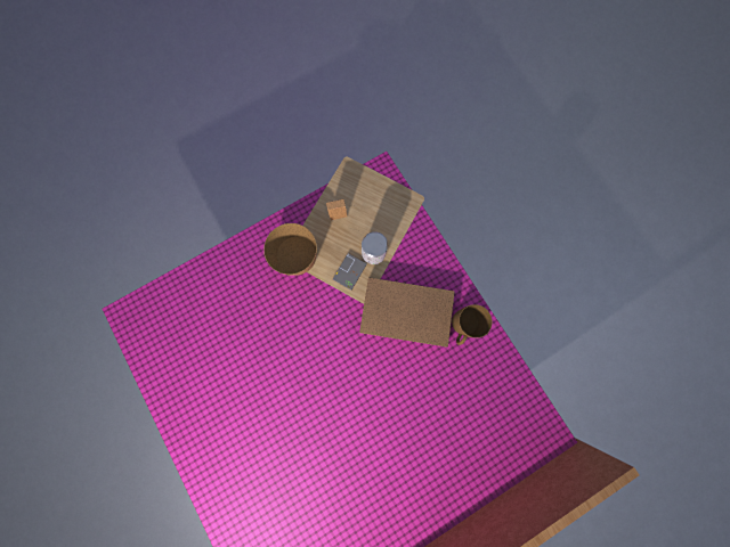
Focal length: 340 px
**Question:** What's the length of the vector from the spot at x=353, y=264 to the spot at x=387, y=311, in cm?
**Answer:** around 17.9 centimeters

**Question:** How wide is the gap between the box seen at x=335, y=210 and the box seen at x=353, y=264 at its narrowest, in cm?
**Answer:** around 11.7 centimeters

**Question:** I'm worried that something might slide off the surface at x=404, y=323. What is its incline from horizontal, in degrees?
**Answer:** around 0 deg

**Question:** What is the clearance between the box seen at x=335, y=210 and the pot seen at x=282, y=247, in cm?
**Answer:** around 8.0 centimeters

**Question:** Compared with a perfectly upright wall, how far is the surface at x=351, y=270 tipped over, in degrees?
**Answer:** around 90 deg

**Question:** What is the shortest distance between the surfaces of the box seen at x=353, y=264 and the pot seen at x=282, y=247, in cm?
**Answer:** around 7.1 centimeters

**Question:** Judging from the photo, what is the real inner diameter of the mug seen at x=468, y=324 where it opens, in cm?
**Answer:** around 8.8 centimeters

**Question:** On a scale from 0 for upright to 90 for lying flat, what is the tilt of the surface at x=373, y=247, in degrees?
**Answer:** around 89 deg

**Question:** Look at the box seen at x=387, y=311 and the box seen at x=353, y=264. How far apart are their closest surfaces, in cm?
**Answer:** around 2.7 centimeters

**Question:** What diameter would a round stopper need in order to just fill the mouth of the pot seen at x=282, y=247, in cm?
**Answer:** around 14.7 centimeters

